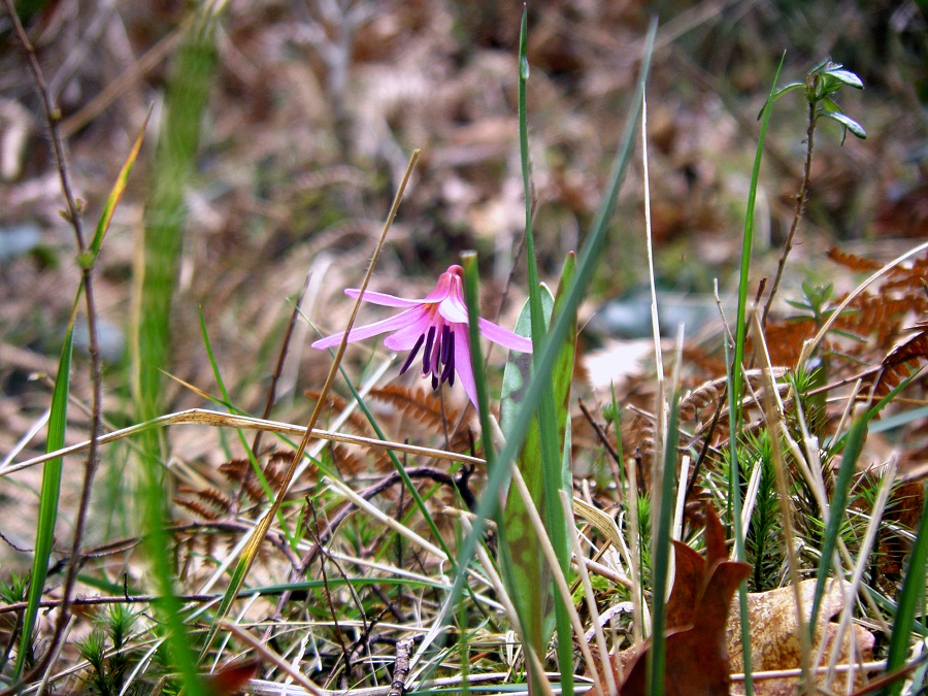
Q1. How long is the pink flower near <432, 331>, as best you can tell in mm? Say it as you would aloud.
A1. fifty-four millimetres

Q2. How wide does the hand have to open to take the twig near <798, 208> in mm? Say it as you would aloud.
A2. two millimetres

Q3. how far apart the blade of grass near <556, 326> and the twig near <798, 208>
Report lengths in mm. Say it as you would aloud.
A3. ninety-six millimetres

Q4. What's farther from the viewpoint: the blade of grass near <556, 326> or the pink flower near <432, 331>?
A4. the pink flower

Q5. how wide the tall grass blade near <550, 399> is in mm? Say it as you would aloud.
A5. four millimetres

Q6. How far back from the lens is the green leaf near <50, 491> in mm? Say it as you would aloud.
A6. one hundred sixty-eight millimetres

